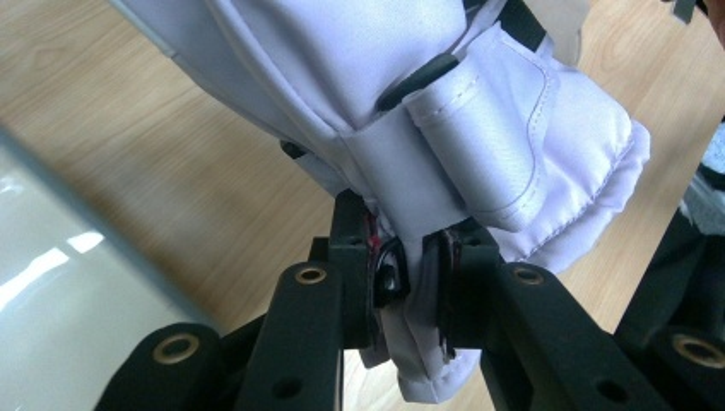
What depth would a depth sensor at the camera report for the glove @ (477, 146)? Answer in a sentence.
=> I'd estimate 2.8 in.
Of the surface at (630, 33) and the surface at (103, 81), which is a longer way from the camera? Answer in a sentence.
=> The surface at (630, 33) is the more distant one.
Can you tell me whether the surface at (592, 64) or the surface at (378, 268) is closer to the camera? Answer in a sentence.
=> Pretty sure it's the surface at (378, 268).
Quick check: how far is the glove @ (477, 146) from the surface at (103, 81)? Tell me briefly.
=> Roughly 9.8 in.
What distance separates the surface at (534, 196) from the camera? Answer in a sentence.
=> I'd estimate 3.0 in.
